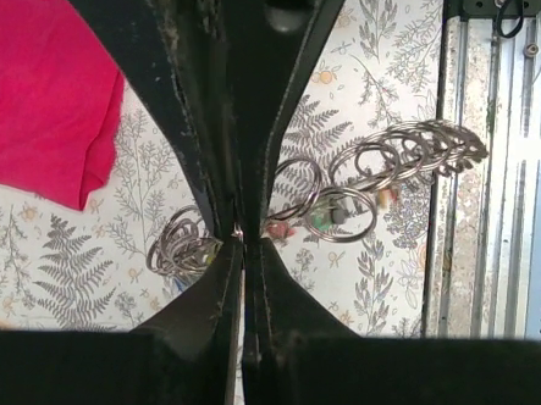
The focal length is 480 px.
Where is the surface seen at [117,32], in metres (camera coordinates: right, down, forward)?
(-0.027, -0.030, 0.082)

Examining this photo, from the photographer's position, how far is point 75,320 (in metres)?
0.53

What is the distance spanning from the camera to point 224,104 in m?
0.10

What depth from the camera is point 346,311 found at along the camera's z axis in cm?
48.5

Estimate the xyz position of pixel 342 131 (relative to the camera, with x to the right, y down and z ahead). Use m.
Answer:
(0.072, -0.072, 0.476)

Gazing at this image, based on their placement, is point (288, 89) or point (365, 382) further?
point (288, 89)

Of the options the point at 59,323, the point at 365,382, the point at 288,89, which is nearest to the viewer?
the point at 365,382

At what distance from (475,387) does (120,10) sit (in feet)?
0.24

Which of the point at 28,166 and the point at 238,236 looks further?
the point at 28,166

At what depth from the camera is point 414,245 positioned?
0.47 metres

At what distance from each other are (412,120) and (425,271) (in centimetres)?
15.0

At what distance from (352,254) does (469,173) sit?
0.448ft

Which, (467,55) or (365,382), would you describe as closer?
(365,382)

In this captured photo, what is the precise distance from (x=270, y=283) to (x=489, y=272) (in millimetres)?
421

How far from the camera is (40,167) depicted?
505 mm

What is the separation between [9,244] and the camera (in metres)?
0.54

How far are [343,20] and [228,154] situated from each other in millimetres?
405

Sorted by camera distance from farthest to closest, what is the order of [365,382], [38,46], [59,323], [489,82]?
[59,323] > [38,46] > [489,82] > [365,382]

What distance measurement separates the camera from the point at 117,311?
0.52 m

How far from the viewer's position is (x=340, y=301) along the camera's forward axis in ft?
1.59

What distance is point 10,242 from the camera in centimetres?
53.5

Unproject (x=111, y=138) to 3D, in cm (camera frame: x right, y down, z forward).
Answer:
(-17.1, -6.9, 50.3)

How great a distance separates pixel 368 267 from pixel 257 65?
1.364ft
